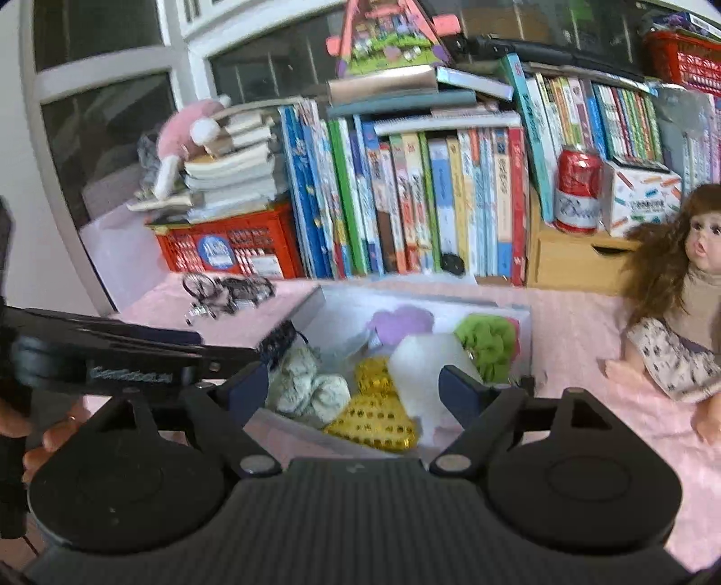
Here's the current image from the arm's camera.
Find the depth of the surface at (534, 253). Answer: 17in.
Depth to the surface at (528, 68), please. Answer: About 14in.
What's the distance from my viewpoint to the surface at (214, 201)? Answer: About 22in.
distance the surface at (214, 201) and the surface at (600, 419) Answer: That's roughly 24in.
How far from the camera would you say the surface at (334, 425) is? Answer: Approximately 11in.
